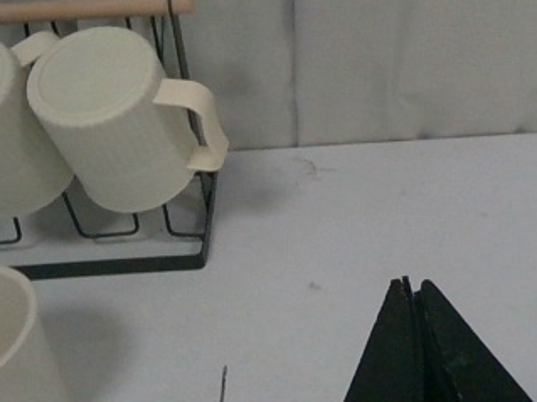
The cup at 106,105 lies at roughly 37.4 cm from the camera.
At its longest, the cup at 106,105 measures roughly 12.0 cm.
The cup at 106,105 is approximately 8.0 cm in width.
